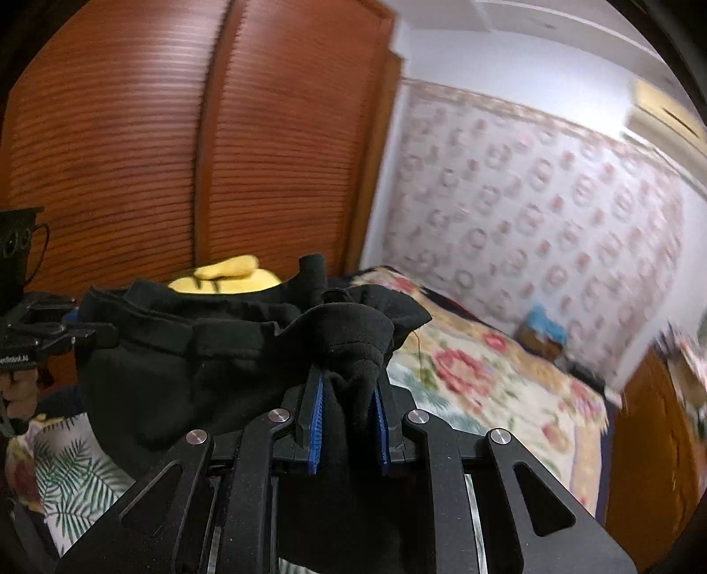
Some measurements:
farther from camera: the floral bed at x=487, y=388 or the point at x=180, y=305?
The floral bed at x=487, y=388

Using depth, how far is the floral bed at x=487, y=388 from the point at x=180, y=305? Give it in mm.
Roughly 976 mm

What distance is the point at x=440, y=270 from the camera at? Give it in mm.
Roughly 1967 mm

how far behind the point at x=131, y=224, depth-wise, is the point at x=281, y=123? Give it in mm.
Roughly 194 mm

